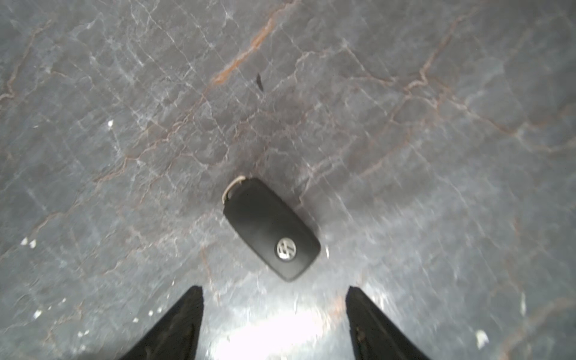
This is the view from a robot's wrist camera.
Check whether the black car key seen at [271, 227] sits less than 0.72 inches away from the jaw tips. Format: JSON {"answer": false}
